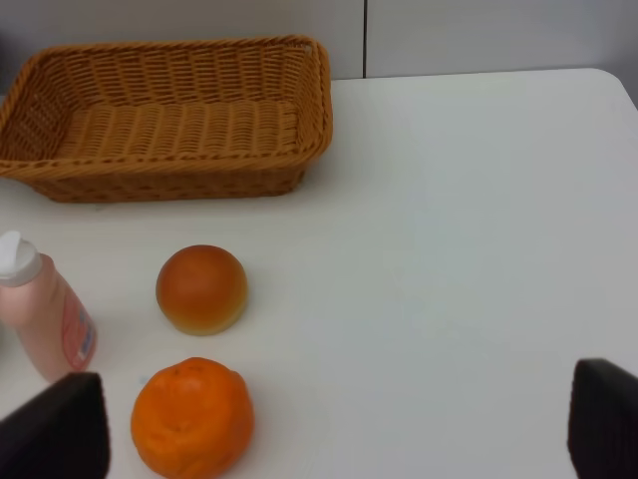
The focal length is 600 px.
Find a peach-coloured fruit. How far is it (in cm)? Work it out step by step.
Location: (201, 288)
Edge pixels: (156, 289), (247, 289)
Apparent size = 247 - 156 = 91 px
Real size ~ 6.5 cm
Depth = focal length * real size / apparent size = 600 * 6.5 / 91 = 42.9 cm
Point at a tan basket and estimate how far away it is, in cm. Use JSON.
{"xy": [170, 179], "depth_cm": 50.7}
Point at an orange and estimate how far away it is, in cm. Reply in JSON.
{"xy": [191, 417], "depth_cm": 34.4}
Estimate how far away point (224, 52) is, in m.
0.606
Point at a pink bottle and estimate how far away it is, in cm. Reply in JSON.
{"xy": [44, 313], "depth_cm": 37.8}
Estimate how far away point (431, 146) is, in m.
0.586
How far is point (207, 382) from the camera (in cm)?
36.0
